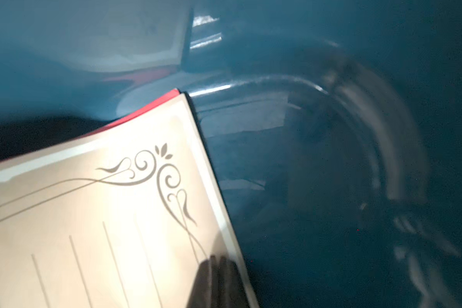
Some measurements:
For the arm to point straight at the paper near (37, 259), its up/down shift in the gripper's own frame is 2.0 cm up.
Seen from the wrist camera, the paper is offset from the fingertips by 5.6 cm to the left.
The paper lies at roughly 7.8 cm from the camera.
